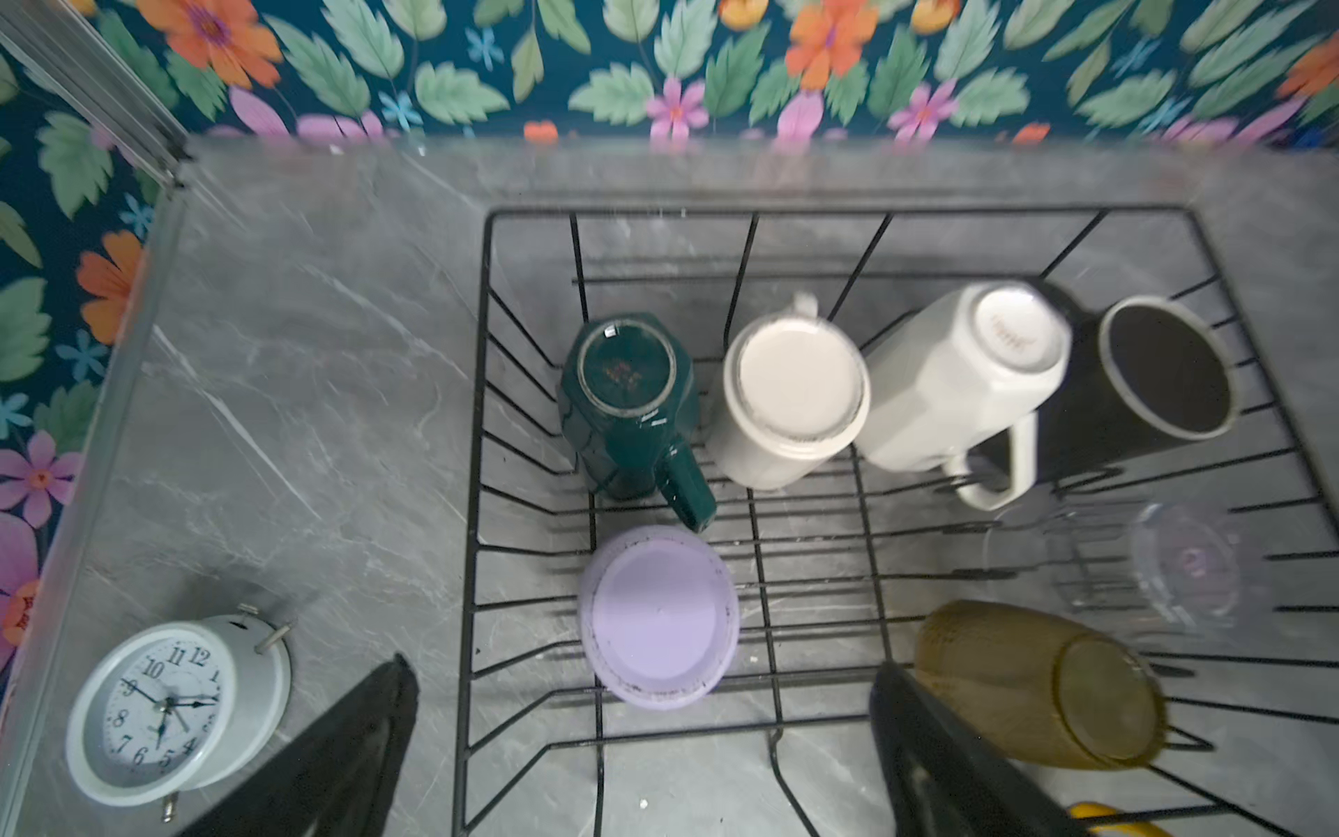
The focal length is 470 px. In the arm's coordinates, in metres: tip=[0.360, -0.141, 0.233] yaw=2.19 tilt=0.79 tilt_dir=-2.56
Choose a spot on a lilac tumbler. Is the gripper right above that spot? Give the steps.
Lilac tumbler: pixel (657, 605)
Spot straight below the gripper: (629, 649)
Offset right in the image ≈ 0.011 m
Offset up in the image ≈ 0.013 m
Image right, in the arm's axes = (cos(yaw), sin(yaw)) = (cos(2.19), sin(2.19)) = (-0.580, 0.814)
Image up, in the arm's axes = (-sin(yaw), cos(yaw)) = (-0.814, -0.580)
Move = offset right × image right + offset up × image up = 0.011 × (-0.580, 0.814) + 0.013 × (-0.814, -0.580) = (-0.017, 0.001) m
New position = tip + move = (0.360, -0.141) + (-0.017, 0.001) = (0.343, -0.140) m
Distance to move = √((-0.017)² + 0.001²) = 0.017 m
Lined up (within 0.02 m)? 0.017 < 0.02, so yes
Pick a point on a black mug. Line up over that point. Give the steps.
Black mug: pixel (1146, 396)
Spot straight below the gripper: (629, 649)
Offset right in the image ≈ 0.272 m
Offset up in the image ≈ 0.107 m
Image right, in the arm's axes = (cos(yaw), sin(yaw)) = (cos(2.19), sin(2.19)) = (-0.580, 0.814)
Image up, in the arm's axes = (-sin(yaw), cos(yaw)) = (-0.814, -0.580)
Move = offset right × image right + offset up × image up = 0.272 × (-0.580, 0.814) + 0.107 × (-0.814, -0.580) = (-0.245, 0.159) m
New position = tip + move = (0.360, -0.141) + (-0.245, 0.159) = (0.115, 0.018) m
Distance to move = √((-0.245)² + 0.159²) = 0.292 m
Already lined up (within 0.02 m)? 0.292 ≥ 0.02, so no
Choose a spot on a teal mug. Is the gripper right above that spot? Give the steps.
Teal mug: pixel (630, 381)
Spot straight below the gripper: (629, 649)
Offset right in the image ≈ 0.001 m
Offset up in the image ≈ 0.105 m
Image right, in the arm's axes = (cos(yaw), sin(yaw)) = (cos(2.19), sin(2.19)) = (-0.580, 0.814)
Image up, in the arm's axes = (-sin(yaw), cos(yaw)) = (-0.814, -0.580)
Move = offset right × image right + offset up × image up = 0.001 × (-0.580, 0.814) + 0.105 × (-0.814, -0.580) = (-0.086, -0.060) m
New position = tip + move = (0.360, -0.141) + (-0.086, -0.060) = (0.274, -0.201) m
Distance to move = √((-0.086)² + (-0.060)²) = 0.105 m
Lined up (within 0.02 m)? 0.105 ≥ 0.02, so no
